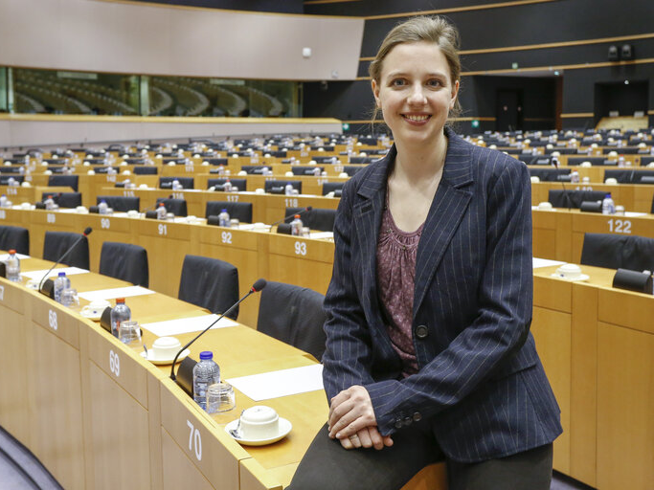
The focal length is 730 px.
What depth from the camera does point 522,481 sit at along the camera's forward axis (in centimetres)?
136

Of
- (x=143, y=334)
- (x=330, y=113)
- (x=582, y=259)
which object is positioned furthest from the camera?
(x=330, y=113)

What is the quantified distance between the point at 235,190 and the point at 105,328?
5619mm

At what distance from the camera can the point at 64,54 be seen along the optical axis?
1871 centimetres

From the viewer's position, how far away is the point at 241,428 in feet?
5.28

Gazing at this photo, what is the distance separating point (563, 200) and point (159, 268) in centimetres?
316

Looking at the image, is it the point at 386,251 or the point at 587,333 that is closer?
the point at 386,251

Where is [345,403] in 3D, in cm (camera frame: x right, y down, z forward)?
(4, 31, 142)

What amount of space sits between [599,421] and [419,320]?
1.53 meters

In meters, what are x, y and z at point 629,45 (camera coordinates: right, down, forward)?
(7.80, -5.15, 18.74)

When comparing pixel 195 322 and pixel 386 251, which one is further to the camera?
pixel 195 322

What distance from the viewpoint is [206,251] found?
17.7 ft

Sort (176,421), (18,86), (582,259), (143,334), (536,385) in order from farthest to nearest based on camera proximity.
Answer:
(18,86) > (582,259) > (143,334) > (176,421) > (536,385)

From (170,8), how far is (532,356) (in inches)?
819

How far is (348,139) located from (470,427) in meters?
17.2

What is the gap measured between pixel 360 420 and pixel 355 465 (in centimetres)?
8

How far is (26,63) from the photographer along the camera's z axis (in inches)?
716

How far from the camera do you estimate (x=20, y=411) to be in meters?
3.17

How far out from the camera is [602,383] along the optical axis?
2663 mm

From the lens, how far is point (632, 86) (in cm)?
1980

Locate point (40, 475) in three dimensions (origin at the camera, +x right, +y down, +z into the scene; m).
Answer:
(-1.17, 0.94, 2.99)

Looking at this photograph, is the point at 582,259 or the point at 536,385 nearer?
the point at 536,385

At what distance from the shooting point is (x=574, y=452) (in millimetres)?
2757
